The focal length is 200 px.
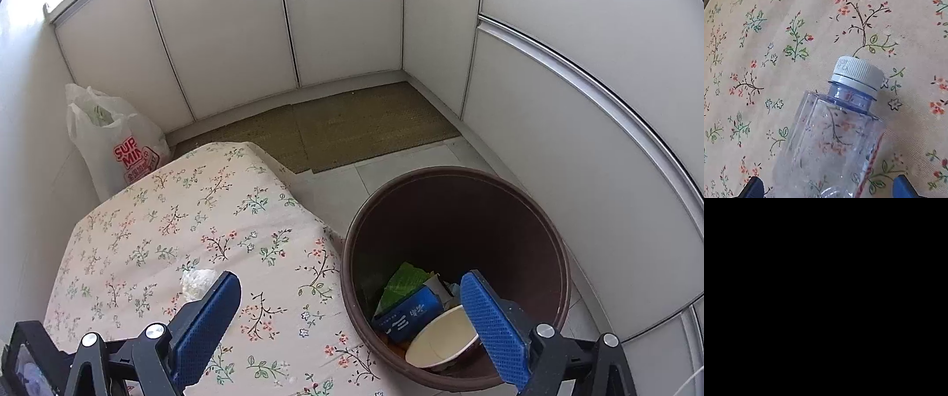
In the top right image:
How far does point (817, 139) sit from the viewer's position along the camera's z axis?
0.355ft

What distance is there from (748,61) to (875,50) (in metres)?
0.15

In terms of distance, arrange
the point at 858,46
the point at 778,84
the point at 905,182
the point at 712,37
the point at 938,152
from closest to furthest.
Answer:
the point at 905,182 < the point at 938,152 < the point at 858,46 < the point at 778,84 < the point at 712,37

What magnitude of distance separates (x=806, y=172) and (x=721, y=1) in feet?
1.06

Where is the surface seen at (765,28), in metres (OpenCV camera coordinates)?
(-0.069, -0.084, 0.212)

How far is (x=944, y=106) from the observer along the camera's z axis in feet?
0.40

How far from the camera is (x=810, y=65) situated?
177mm

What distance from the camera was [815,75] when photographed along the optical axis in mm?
174

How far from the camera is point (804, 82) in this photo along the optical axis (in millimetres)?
178

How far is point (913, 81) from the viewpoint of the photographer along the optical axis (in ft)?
0.44

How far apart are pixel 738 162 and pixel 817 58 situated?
0.15 metres

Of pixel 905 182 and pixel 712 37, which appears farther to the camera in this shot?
pixel 712 37

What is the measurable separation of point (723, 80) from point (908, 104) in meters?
0.22

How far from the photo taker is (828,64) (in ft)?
0.55

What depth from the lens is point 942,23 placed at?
0.422ft

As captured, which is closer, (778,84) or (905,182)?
(905,182)

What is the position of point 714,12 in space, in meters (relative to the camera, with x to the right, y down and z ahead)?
(-0.190, -0.157, 0.283)

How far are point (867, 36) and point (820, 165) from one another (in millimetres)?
108

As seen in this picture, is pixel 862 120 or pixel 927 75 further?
pixel 927 75

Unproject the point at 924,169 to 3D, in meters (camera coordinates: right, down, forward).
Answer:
(0.071, 0.048, 0.123)

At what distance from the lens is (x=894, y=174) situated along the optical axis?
0.434 feet

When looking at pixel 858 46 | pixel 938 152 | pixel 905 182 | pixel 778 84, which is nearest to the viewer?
pixel 905 182
